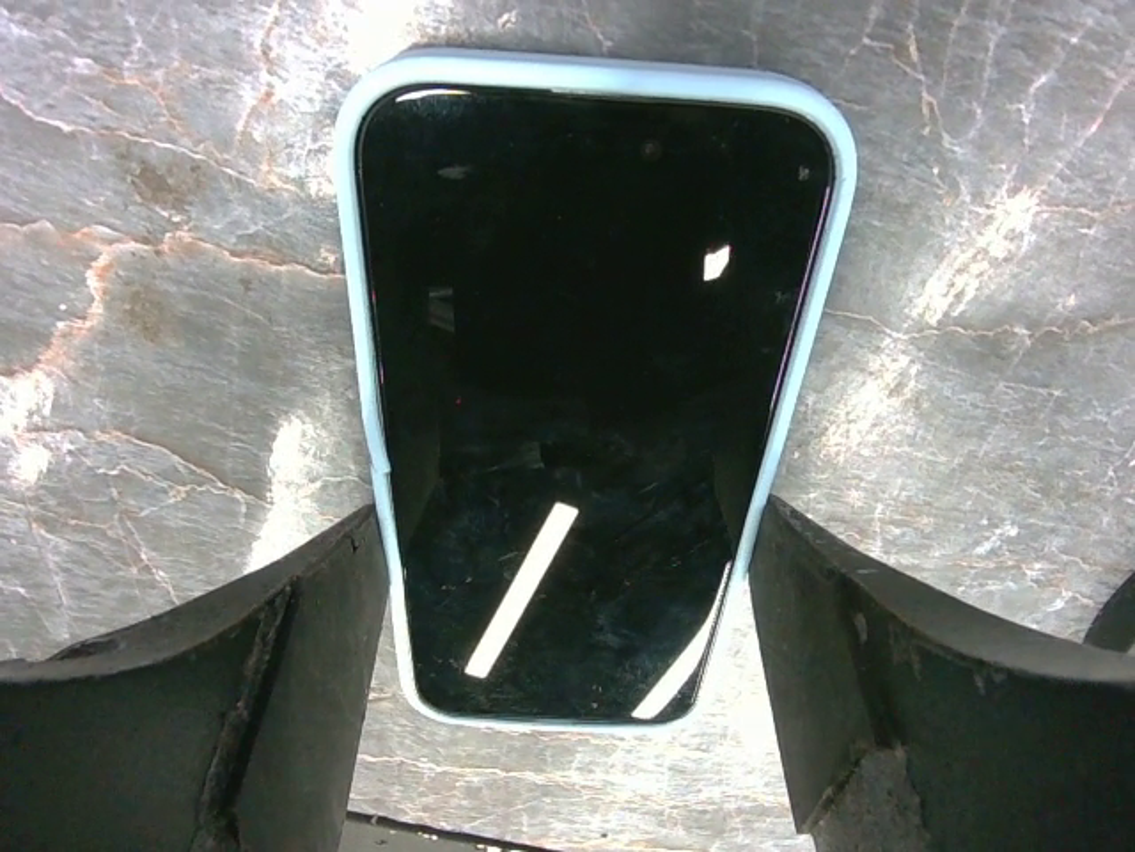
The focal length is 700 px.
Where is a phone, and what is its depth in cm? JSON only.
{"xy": [593, 244], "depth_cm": 11.1}
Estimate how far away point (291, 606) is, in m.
0.094
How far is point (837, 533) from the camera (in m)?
0.156
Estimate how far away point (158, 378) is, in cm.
13.0
